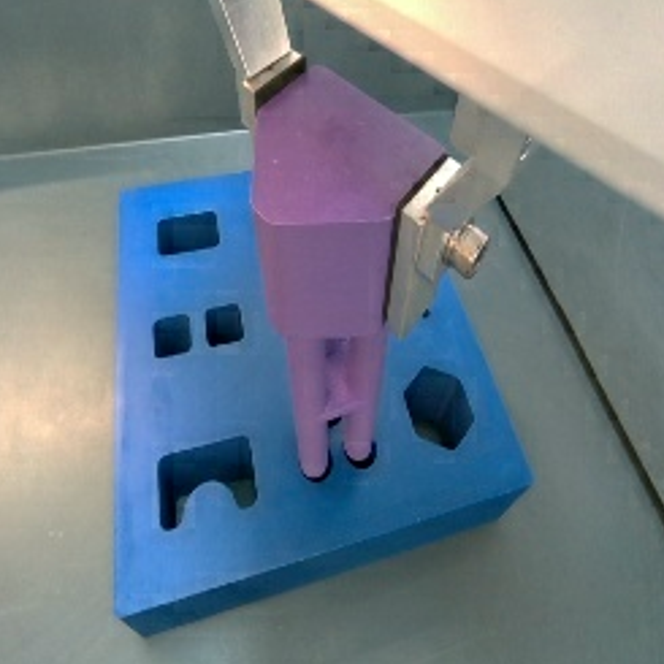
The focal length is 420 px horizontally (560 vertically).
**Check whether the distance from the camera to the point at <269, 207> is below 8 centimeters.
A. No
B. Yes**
A

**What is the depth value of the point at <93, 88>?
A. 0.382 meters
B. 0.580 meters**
A

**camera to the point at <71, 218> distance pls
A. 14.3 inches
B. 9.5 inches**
A

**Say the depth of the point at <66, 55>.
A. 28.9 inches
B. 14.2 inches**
B

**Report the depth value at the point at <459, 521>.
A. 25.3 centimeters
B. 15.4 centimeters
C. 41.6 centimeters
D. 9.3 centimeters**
A

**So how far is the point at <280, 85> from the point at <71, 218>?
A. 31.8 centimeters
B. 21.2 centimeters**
A

